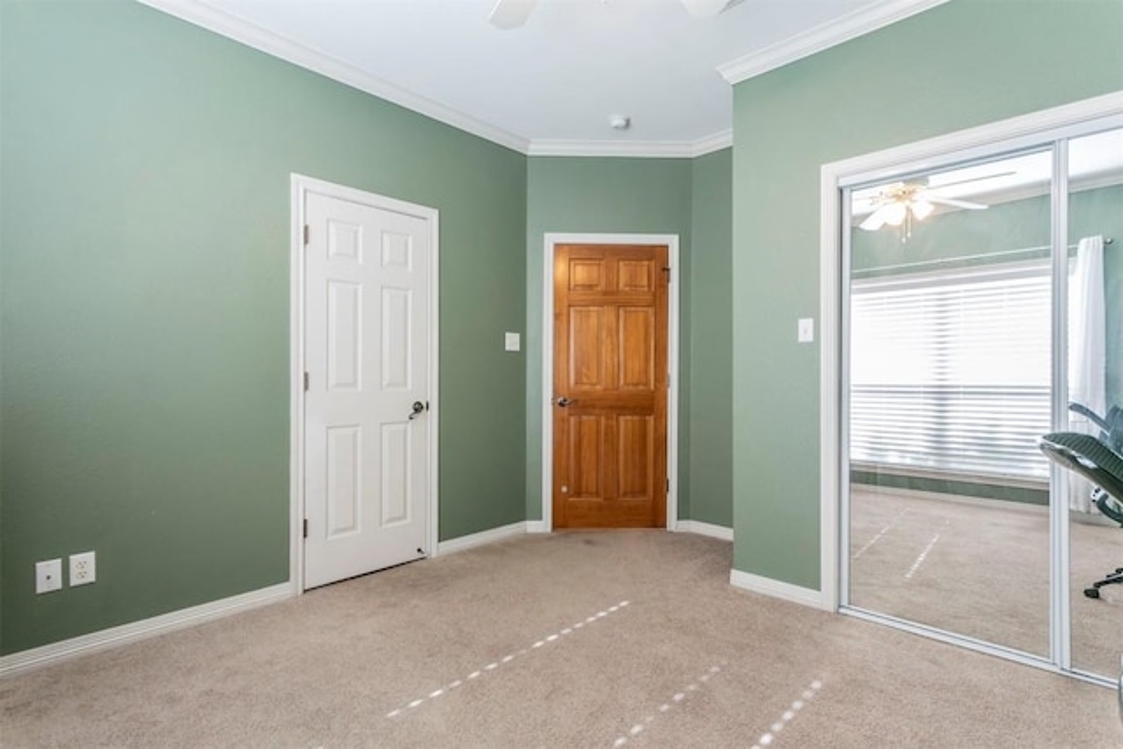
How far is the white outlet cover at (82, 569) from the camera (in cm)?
231.6
